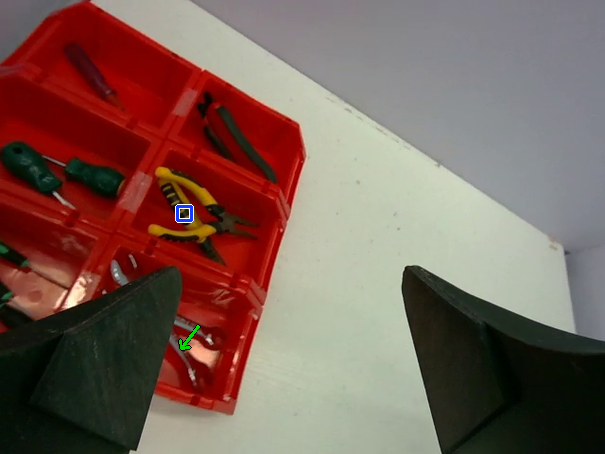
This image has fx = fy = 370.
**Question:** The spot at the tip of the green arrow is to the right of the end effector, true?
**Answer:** No

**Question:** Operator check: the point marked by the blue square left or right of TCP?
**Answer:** Left

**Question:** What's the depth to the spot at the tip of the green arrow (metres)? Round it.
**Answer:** 0.39 m

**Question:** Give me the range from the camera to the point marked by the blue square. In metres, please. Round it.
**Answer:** 0.40 m

